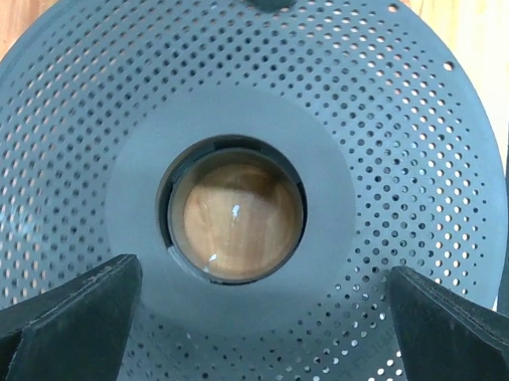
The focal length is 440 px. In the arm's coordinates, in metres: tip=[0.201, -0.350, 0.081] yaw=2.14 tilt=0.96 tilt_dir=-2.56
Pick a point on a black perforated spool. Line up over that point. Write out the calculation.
Black perforated spool: at (152, 41)
Where the gripper would land: (263, 269)
Gap right in the image: about -0.043 m
Gap up in the image: about 0.082 m
Image right, in the arm's axes = (cos(yaw), sin(yaw)) = (cos(2.14), sin(2.14)) = (-0.539, 0.842)
Image up, in the arm's axes = (-sin(yaw), cos(yaw)) = (-0.842, -0.539)
Move = gap right * image right + gap up * image up = -0.043 * (-0.539, 0.842) + 0.082 * (-0.842, -0.539) = (-0.046, -0.080) m
Target = tip + move = (0.201, -0.350) + (-0.046, -0.080) = (0.155, -0.430) m
Distance to move = sqrt((-0.046)^2 + (-0.080)^2) = 0.092 m
Lined up to begin with (within 0.02 m)? 0.092 >= 0.02, so no
